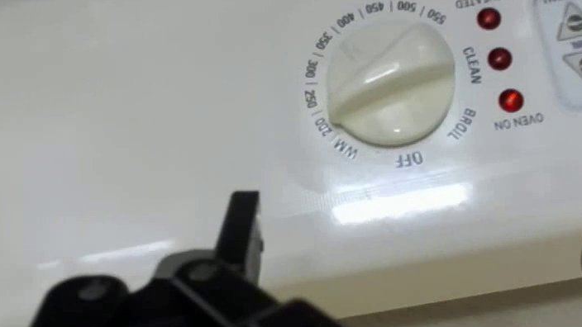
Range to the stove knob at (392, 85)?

~24.1 centimetres

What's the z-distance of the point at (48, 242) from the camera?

~25.8 centimetres

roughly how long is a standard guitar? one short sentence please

a standard guitar is about one metre long.

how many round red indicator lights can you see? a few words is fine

three red lights

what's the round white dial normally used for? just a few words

setting the oven temperature

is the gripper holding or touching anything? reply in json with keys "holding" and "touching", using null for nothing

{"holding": null, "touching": null}

